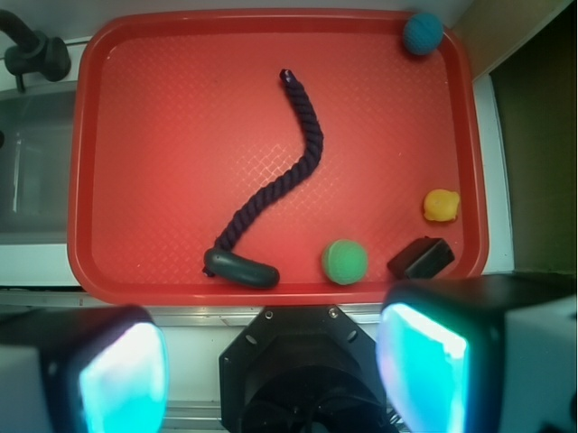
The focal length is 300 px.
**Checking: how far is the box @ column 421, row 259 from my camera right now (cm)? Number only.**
24.6

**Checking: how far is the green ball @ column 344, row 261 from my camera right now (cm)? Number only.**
26.6

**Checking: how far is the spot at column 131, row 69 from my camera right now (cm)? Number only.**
30.6

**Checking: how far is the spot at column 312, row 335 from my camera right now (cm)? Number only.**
25.8

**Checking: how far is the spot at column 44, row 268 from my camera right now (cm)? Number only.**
29.0

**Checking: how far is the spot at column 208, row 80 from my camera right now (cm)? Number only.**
30.5

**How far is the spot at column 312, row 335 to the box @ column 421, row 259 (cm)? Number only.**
11.3

